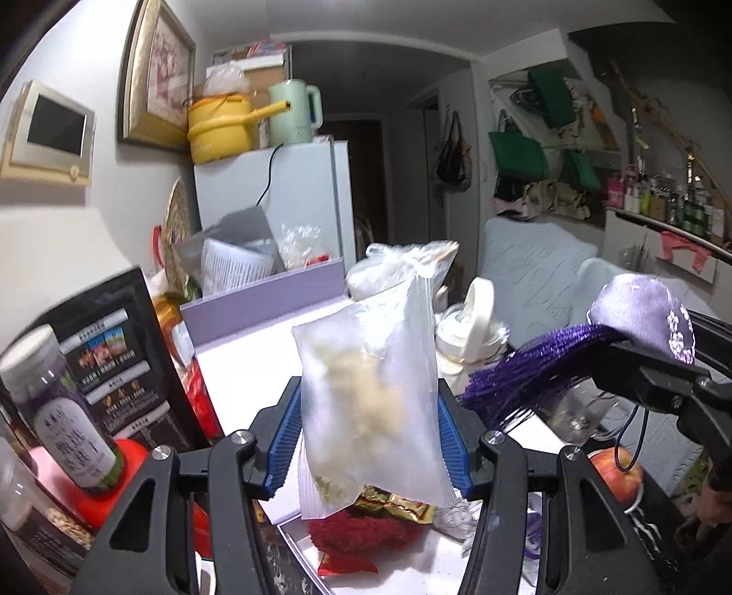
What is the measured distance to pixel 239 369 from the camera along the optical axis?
11.49 inches

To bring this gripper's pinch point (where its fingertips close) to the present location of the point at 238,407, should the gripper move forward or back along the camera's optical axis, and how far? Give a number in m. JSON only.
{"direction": "forward", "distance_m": 0.131}

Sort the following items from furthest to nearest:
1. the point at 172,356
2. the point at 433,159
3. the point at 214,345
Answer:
the point at 433,159 → the point at 172,356 → the point at 214,345

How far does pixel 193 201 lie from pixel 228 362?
2.822ft

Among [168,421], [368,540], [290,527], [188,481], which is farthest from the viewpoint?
[168,421]

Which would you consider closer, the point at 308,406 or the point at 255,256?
the point at 308,406

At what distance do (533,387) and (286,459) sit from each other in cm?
8.8

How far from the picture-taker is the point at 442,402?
0.099 m

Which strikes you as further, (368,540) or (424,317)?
(368,540)

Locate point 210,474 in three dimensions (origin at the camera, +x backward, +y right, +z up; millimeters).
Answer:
(-58, -42, -44)

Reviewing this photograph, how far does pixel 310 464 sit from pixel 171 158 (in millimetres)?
997

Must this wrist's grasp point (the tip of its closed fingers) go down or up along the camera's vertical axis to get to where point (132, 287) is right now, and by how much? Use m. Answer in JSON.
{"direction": "up", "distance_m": 0.056}

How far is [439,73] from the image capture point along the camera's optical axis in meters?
1.640

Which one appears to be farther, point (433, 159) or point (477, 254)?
point (433, 159)

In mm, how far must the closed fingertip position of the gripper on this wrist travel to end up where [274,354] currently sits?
214

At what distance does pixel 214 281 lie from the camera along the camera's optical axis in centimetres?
42.2

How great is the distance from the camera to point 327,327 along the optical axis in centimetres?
11.2

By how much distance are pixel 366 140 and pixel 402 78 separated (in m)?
1.482

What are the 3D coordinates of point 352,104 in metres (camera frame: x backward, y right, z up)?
(-2.686, -0.138, 2.430)

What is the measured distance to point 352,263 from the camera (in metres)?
0.989

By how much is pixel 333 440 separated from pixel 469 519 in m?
0.212

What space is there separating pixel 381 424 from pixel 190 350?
41.2cm

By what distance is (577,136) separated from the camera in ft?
5.253

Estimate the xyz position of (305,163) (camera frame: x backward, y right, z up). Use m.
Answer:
(-0.793, -0.186, 0.463)

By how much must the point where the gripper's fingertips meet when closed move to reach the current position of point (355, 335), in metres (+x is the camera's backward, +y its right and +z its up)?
(0.025, -0.003, 0.025)

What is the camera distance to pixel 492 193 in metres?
1.658

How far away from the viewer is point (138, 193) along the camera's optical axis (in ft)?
1.592
